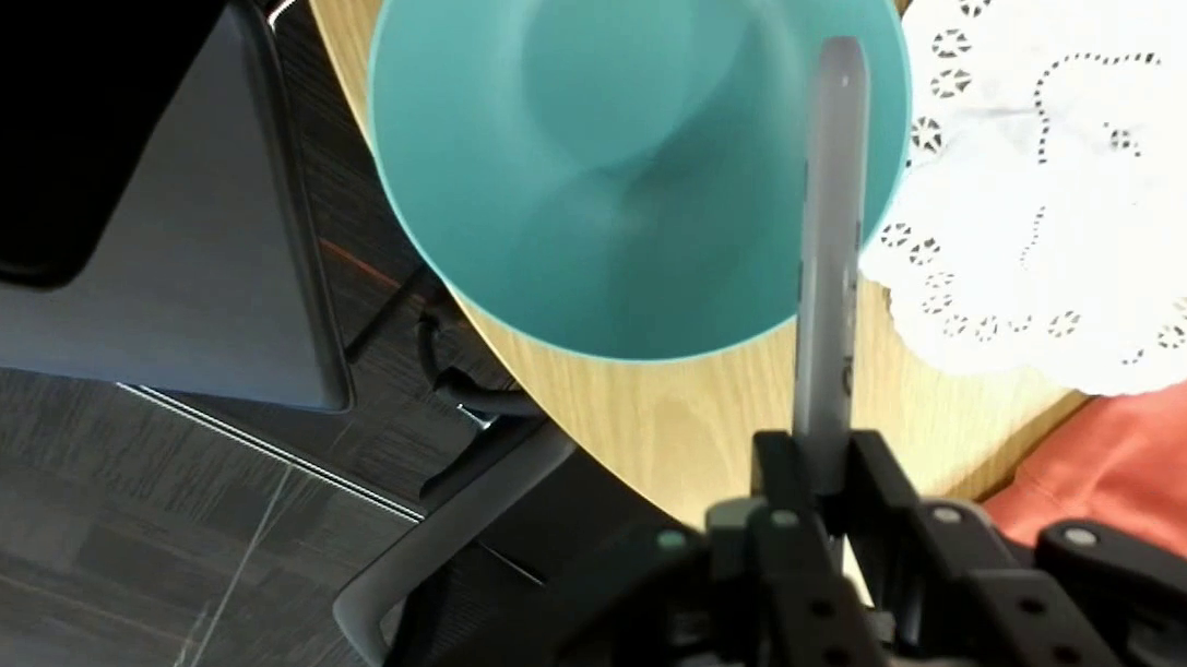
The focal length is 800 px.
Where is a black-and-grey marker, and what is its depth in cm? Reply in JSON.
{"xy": [833, 240], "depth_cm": 14.8}
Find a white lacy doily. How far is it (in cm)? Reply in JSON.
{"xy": [1144, 251], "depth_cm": 34.6}
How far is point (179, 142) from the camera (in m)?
0.522
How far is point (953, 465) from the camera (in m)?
0.438
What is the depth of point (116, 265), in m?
0.578
